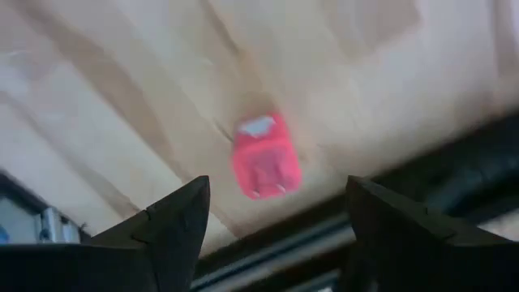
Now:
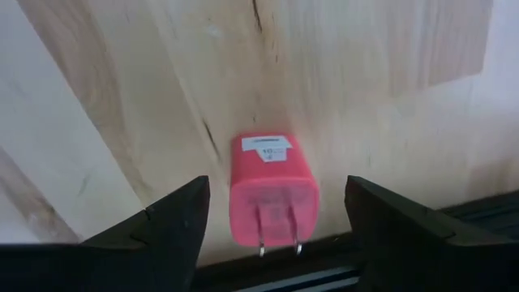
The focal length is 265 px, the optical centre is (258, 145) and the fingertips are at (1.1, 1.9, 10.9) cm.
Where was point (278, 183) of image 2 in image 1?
[261, 148]
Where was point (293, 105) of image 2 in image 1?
[272, 92]
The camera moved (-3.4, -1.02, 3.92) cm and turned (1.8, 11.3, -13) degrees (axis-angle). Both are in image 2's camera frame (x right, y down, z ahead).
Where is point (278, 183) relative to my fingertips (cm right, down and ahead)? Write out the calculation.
In image 1: (261, 148)
Lens distortion: small
Corrected for the turn = (261, 148) rotated by (-1.8, -11.3, 13) degrees = (207, 151)
Disparity in x = 207 - 278 = -71 px
Pixels from centre = 207 - 258 = -51 px
Depth = (focal length * move right - pixels from centre * move ahead) / disparity = (265 * (-3.4) - (-51) * 3.92) / (-71) = (-901 - (-199.92)) / (-71) = -701.08 / (-71) = 9.9 cm
Right of the camera = (x - centre x) * depth / focal length = (278 - 258) * 9.9 / 265 = 0.7 cm
Down from the camera = (y - centre y) * depth / focal length = (183 - 145) * 9.9 / 265 = 1.4 cm
From the fingertips = (right, down, depth) - fingertips = (0.7, 1.4, 9.9) - (1.1, 1.9, 10.9) = (-0.4, -0.5, -1.0) cm
Would the fingertips close on that exact spot? yes
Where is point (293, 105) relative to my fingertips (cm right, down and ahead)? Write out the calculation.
In image 1: (272, 92)
Lens distortion: small
Corrected for the turn = (272, 92) rotated by (-1.8, -11.3, 13) degrees = (231, 99)
Disparity in x = 231 - 293 = -62 px
Pixels from centre = 231 - 258 = -27 px
Depth = (focal length * move right - pixels from centre * move ahead) / disparity = (265 * (-3.4) - (-27) * 3.92) / (-62) = (-901 - (-105.84)) / (-62) = -795.16 / (-62) = 12.8 cm
Right of the camera = (x - centre x) * depth / focal length = (293 - 258) * 12.8 / 265 = 1.7 cm
Down from the camera = (y - centre y) * depth / focal length = (105 - 145) * 12.8 / 265 = -1.9 cm
From the fingertips = (right, down, depth) - fingertips = (1.7, -1.9, 12.8) - (1.1, 1.9, 10.9) = (0.6, -3.8, 1.9) cm
Would the fingertips close on that exact spot? no
